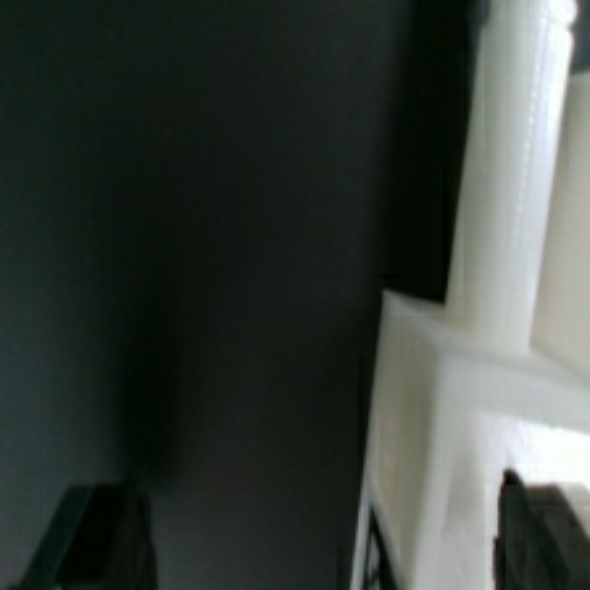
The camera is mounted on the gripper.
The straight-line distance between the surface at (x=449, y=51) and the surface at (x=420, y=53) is 0.6cm.
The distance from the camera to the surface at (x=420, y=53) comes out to 8.9cm.
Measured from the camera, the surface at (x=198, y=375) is 9.2cm away.
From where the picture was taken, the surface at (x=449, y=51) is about 8.9cm away.
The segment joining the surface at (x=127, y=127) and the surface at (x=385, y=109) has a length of 5.4cm.
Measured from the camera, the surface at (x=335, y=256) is 9.1cm away.
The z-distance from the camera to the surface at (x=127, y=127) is 8.6cm.
